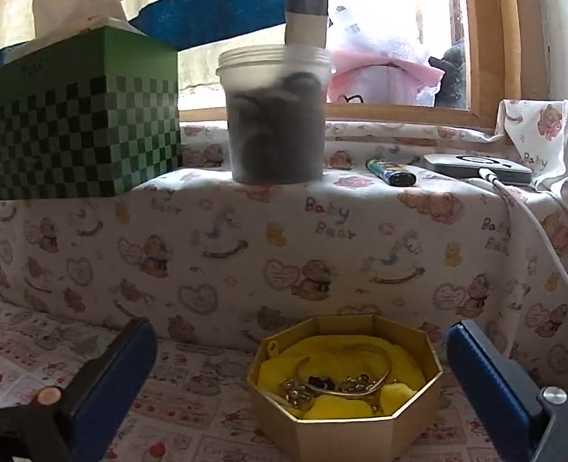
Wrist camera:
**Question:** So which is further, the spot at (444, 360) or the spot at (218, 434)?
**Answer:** The spot at (444, 360)

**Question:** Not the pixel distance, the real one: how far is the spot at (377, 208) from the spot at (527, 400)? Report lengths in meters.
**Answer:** Approximately 0.181 m

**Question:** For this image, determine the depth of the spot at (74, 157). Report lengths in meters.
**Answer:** Approximately 0.234 m

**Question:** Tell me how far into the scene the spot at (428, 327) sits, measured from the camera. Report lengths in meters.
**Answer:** Approximately 0.257 m

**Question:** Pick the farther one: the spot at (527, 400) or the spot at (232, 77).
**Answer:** The spot at (232, 77)

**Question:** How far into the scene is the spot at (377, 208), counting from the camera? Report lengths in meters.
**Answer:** Approximately 0.230 m

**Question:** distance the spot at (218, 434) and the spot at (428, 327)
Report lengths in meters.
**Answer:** Approximately 0.181 m

